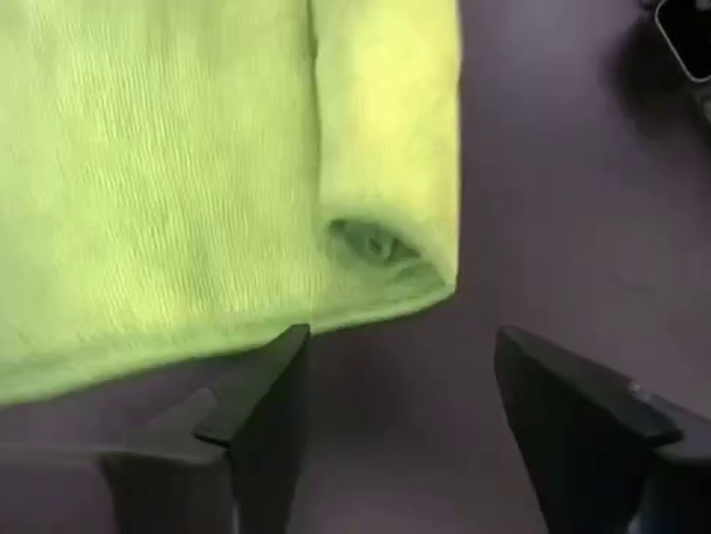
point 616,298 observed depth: 21.3 centimeters
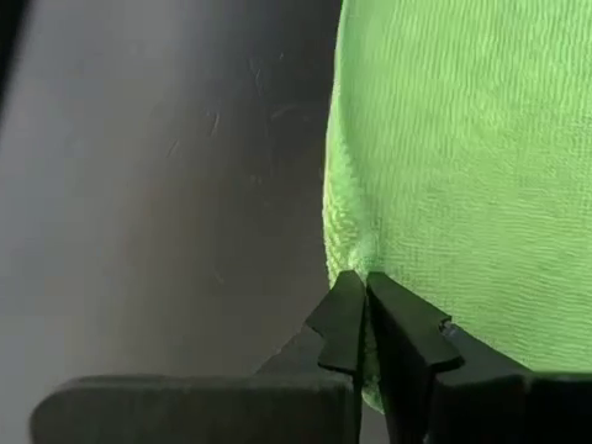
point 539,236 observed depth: 12.8 centimeters
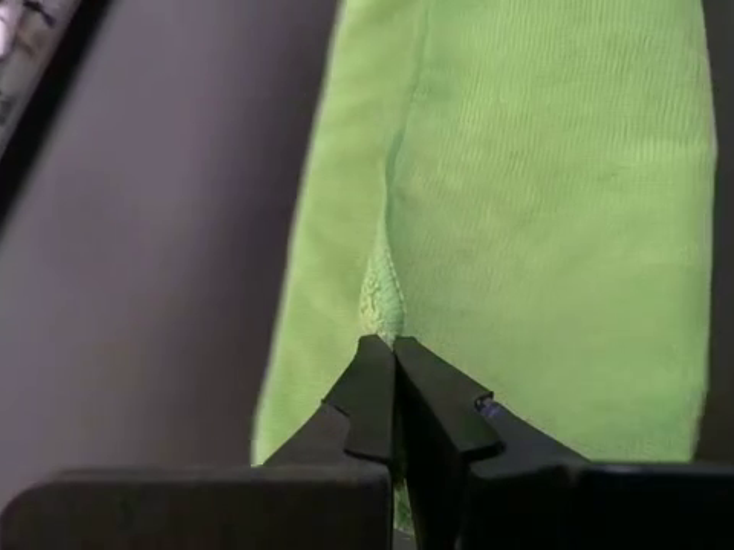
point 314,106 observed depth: 28.9 centimeters
